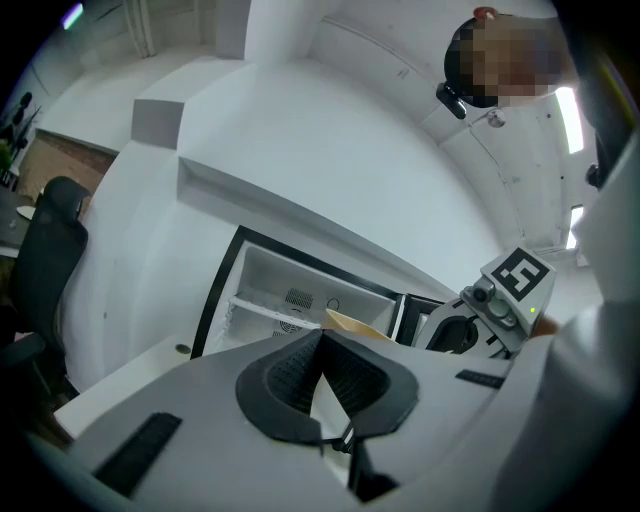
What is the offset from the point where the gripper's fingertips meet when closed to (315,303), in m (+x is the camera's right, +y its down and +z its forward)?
(-0.027, 0.111, 0.390)

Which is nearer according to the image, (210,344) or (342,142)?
(210,344)

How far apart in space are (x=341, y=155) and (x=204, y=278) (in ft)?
2.937

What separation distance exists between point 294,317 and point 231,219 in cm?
55.5

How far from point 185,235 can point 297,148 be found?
66.3 centimetres

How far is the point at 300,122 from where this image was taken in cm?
65.9

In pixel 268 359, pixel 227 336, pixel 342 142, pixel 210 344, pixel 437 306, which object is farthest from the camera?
pixel 342 142

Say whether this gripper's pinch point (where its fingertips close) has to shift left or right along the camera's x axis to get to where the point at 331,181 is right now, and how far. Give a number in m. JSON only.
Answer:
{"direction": "right", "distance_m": 0.041}

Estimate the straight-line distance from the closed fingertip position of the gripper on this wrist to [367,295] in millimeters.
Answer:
268

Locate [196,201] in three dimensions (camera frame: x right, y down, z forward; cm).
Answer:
(-60.0, -26.0, 58.3)

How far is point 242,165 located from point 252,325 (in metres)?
0.613

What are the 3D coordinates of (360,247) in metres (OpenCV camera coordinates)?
(0.215, -0.043, 0.806)

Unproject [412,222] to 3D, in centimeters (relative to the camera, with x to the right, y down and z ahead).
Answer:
(55.4, -19.9, 82.4)

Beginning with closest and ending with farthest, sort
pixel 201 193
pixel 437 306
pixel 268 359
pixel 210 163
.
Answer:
pixel 268 359 → pixel 437 306 → pixel 210 163 → pixel 201 193

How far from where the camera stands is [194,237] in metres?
0.565

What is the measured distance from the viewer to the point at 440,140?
1202 millimetres

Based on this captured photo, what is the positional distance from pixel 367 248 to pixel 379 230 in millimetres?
119

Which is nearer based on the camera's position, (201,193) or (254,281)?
(254,281)

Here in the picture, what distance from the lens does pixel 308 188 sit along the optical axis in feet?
2.032

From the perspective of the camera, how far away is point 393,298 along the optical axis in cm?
36.0

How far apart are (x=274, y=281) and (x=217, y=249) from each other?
1.171 feet

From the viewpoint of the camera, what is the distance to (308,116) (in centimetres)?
68.3

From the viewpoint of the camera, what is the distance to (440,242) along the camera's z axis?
0.917 m

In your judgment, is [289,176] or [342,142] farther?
[342,142]

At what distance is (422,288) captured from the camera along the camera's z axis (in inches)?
40.18

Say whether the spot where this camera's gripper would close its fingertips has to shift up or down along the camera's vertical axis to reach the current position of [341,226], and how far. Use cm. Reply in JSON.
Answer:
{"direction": "up", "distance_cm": 18.2}

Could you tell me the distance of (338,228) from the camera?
2.252ft
